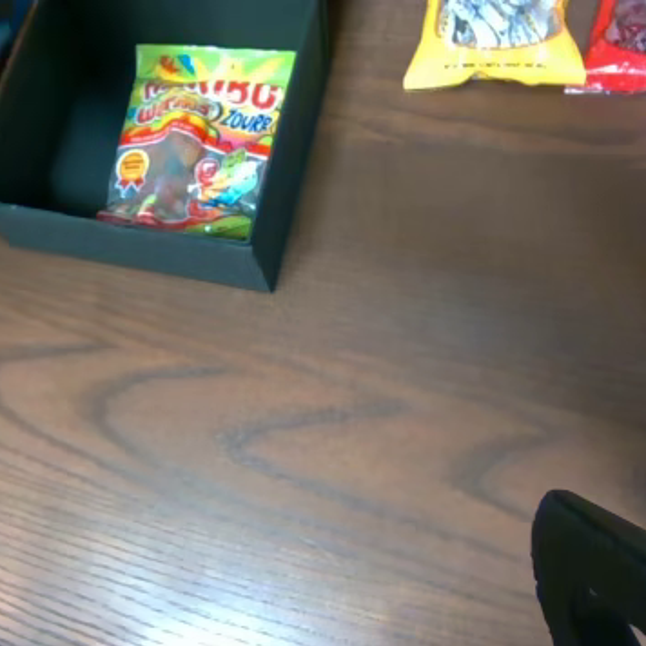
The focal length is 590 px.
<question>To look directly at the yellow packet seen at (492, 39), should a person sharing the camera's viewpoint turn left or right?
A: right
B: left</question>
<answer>A</answer>
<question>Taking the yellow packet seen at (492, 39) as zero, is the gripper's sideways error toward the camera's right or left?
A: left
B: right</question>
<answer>A</answer>
